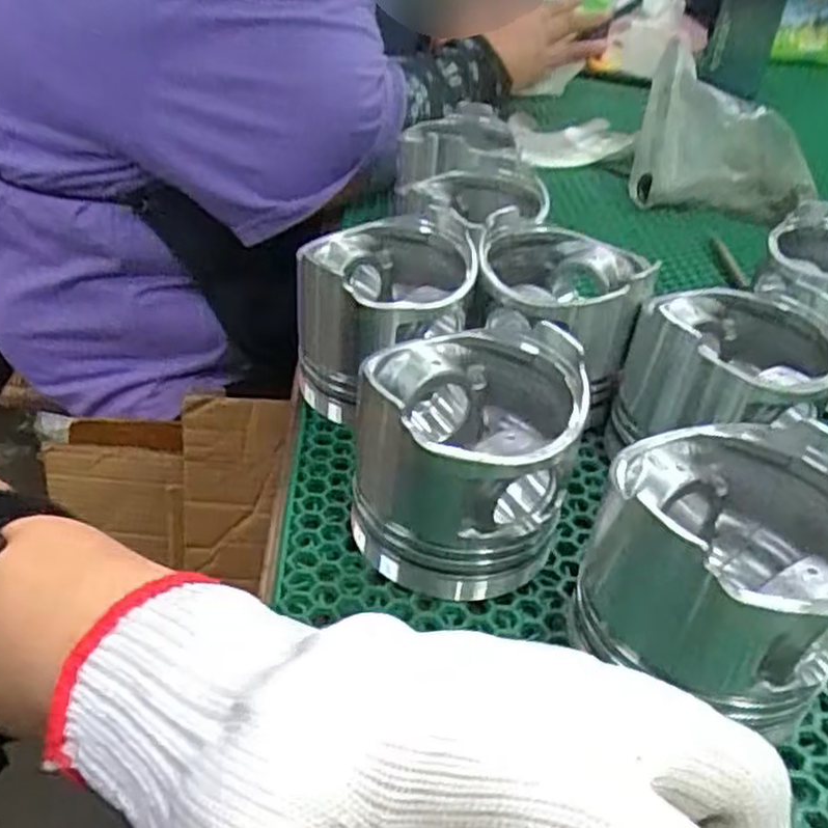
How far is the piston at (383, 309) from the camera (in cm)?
42.1
